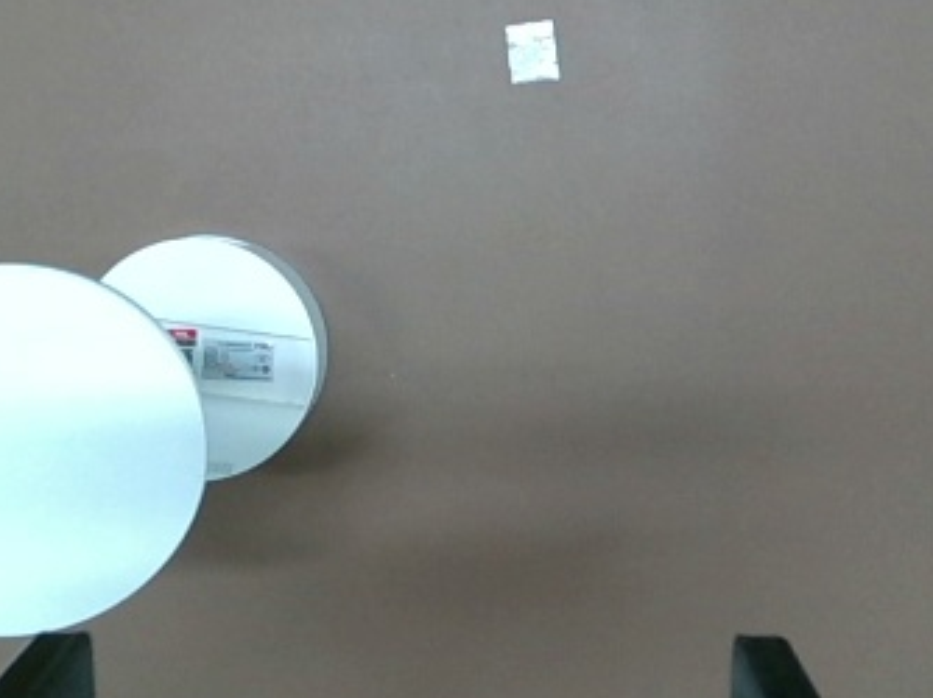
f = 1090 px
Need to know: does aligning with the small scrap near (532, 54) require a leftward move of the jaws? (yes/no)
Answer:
no
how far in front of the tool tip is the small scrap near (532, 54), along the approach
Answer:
The small scrap near (532, 54): 0.392 metres.
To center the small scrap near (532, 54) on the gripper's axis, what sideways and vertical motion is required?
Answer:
The gripper should go 0.034 metres right and 0.128 metres up.
